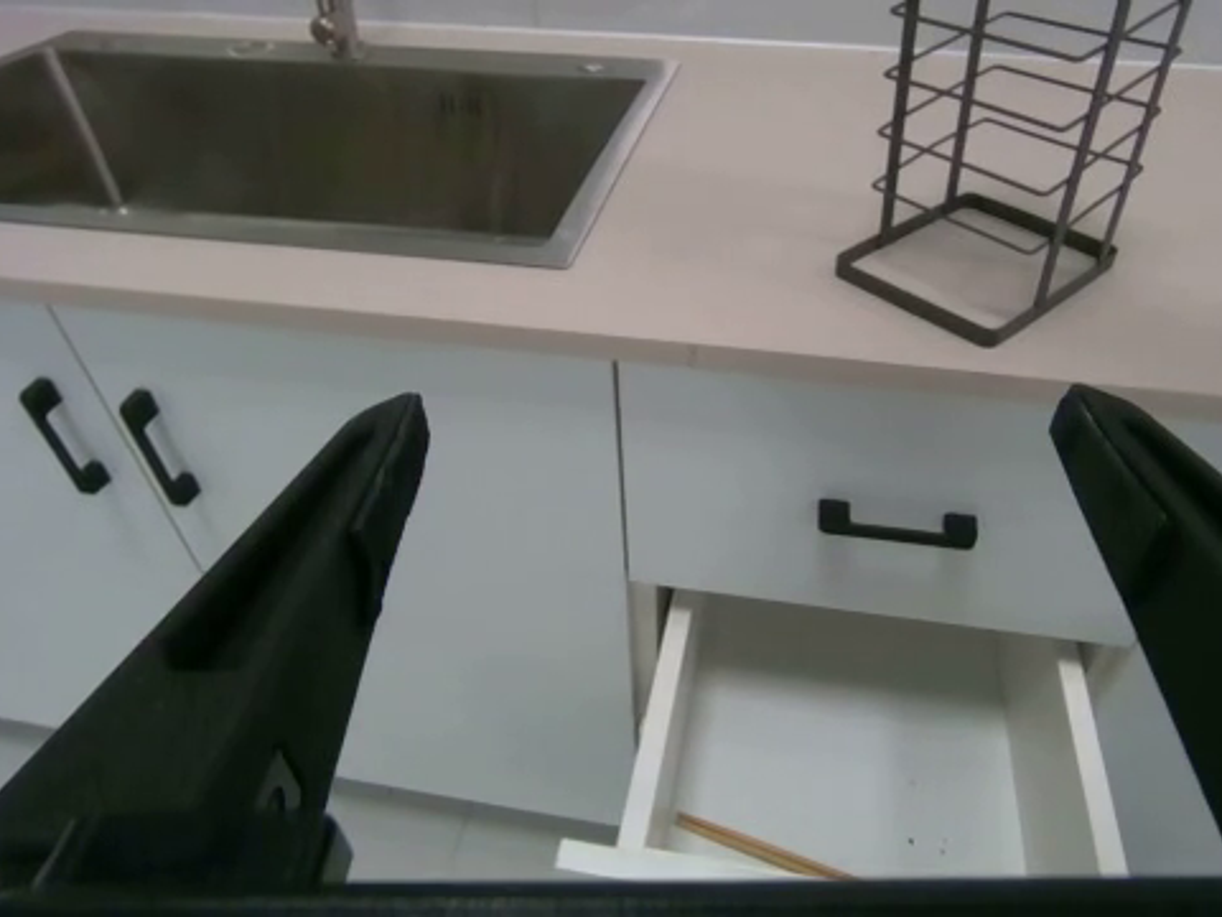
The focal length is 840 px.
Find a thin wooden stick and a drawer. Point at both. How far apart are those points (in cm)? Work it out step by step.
Thin wooden stick: pixel (698, 826), depth: about 67.4 cm
Drawer: pixel (879, 739), depth: about 73.2 cm
Difference in the image plane: about 16.6 cm
Depth difference = 73.2 - 67.4 = 5.8 cm
Straight-line distance = sqrt(difference in the image plane^2 + depth difference^2) = sqrt(16.6^2 + 5.8^2) = 17.6 cm
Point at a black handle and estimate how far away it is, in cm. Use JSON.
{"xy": [138, 408], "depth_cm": 58.4}
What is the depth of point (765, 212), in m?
0.59
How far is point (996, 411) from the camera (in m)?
0.48
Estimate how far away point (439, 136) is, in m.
0.88
